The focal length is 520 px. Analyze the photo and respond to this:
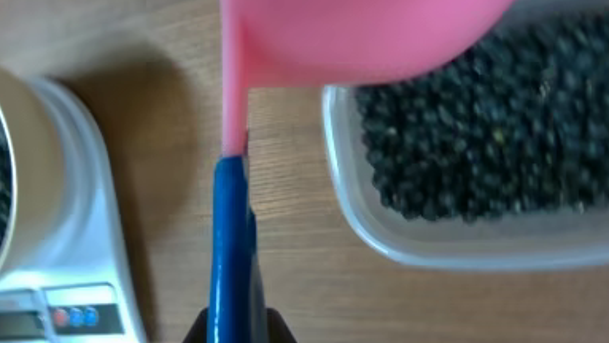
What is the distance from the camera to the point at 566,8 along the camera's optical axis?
241mm

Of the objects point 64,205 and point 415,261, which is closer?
point 415,261

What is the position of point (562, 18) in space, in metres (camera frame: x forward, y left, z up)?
(0.247, -0.117, 0.071)

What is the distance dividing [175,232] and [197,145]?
0.064m

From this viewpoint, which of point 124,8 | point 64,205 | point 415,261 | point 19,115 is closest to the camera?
point 415,261

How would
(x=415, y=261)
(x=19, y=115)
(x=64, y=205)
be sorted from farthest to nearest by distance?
(x=64, y=205)
(x=19, y=115)
(x=415, y=261)

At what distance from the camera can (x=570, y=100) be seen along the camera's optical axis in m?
0.252

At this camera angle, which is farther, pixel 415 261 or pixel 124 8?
pixel 124 8

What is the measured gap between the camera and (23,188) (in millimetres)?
269

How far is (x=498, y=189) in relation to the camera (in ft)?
0.860

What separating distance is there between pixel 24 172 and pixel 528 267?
254 millimetres

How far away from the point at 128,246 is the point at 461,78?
25.4 cm

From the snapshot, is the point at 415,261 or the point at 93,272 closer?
the point at 415,261

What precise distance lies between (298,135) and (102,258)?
0.527ft

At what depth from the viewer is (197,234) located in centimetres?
35.2

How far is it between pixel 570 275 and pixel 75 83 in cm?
34.2

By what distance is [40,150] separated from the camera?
289 millimetres

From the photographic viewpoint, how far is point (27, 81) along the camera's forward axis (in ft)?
1.122

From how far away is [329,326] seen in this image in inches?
13.12

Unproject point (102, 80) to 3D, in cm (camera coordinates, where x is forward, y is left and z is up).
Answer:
(36.1, 14.8, 6.7)

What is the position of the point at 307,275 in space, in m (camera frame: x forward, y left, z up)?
(0.334, -0.001, -0.066)

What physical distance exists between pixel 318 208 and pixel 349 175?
82 mm

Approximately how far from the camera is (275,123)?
329 millimetres
